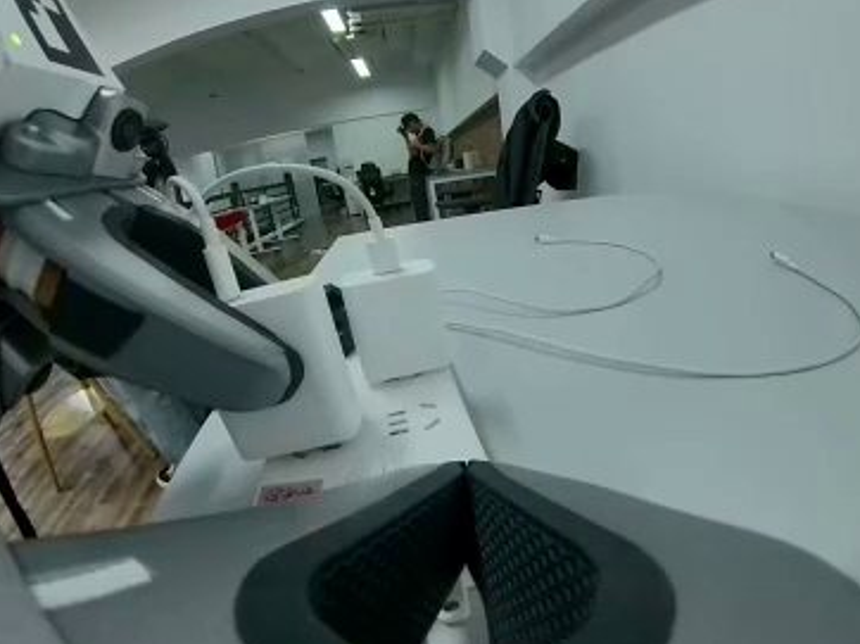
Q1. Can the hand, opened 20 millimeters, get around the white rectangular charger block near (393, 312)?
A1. No

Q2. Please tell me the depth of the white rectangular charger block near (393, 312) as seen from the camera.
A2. 175 millimeters

